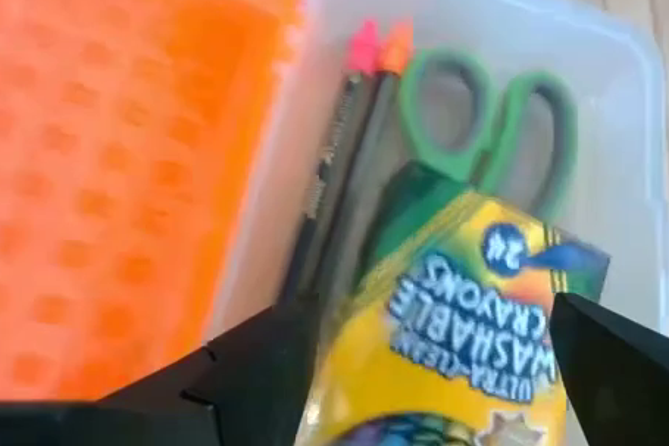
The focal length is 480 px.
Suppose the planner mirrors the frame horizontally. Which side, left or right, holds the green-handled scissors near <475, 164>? left
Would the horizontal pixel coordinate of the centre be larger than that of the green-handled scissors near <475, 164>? no
